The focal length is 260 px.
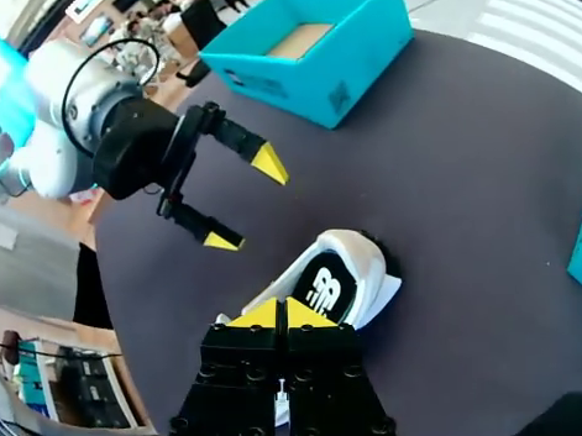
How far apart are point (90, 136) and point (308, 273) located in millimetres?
261

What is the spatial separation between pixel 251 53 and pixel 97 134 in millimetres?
528

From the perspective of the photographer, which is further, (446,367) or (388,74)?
(388,74)

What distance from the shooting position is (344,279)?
0.761ft

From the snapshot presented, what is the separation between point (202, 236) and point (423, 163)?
0.291 meters

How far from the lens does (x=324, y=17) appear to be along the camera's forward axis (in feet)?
1.682

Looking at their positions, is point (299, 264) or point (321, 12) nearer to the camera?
point (299, 264)

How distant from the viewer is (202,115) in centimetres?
20.4

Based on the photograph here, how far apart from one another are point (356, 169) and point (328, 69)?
150mm

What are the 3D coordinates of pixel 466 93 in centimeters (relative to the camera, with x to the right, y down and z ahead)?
(28.1, -19.2, 30.9)

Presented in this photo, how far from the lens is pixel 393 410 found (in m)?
0.218

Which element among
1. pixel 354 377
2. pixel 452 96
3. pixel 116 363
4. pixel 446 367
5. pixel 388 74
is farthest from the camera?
pixel 116 363

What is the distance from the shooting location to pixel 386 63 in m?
0.391

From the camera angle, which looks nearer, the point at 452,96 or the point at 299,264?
the point at 299,264

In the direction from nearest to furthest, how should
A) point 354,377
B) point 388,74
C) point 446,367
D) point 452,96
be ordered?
point 354,377 → point 446,367 → point 452,96 → point 388,74

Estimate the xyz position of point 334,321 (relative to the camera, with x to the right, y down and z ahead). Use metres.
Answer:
(0.043, 0.102, 0.240)

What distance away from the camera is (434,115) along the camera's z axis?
12.84 inches

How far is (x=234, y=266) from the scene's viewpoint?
0.394m

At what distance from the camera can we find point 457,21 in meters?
1.253

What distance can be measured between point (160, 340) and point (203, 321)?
0.127 meters

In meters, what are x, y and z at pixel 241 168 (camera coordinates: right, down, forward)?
(-0.091, -0.091, 0.469)

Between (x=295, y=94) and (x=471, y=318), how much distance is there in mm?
390

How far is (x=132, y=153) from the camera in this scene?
0.567 ft
